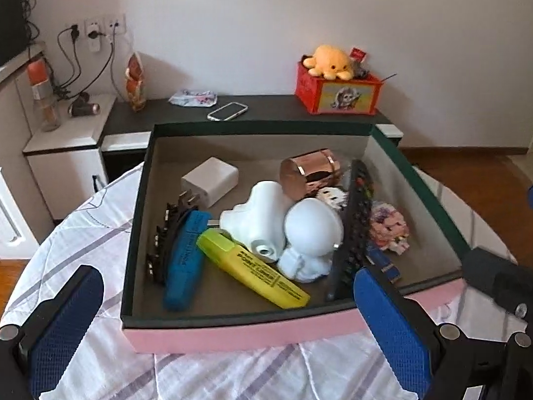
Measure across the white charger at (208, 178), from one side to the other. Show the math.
True size: about 4.3 cm
Edge pixels: (197, 165), (223, 196)
Apparent size = sqrt((223 - 197)^2 + (196 - 165)^2) = 40 px
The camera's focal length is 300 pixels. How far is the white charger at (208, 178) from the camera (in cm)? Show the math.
Distance = focal length * true size / apparent size = 300 * 4.3 / 40 = 32.2 cm
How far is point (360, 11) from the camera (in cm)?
111.1
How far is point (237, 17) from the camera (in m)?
1.092
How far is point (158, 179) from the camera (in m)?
0.321
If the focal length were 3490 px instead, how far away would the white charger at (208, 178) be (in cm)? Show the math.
Distance = focal length * true size / apparent size = 3490 * 4.3 / 40 = 375.2 cm
